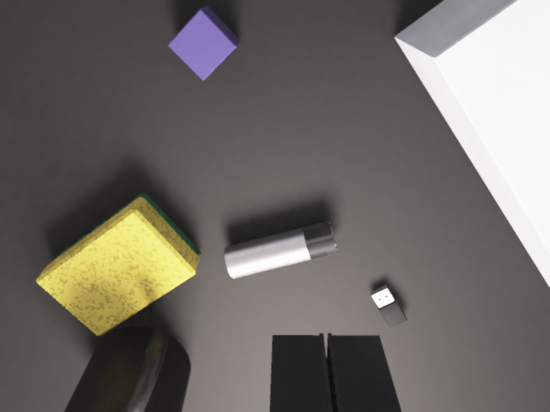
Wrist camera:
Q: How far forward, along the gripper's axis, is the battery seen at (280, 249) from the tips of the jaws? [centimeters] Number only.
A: 17.3
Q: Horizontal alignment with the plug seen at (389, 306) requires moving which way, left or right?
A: right
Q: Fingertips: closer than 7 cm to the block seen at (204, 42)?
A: Nope
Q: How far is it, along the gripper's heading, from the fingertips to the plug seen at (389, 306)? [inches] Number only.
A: 7.4
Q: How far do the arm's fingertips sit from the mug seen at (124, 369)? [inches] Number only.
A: 9.2
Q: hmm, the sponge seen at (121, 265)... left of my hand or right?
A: left
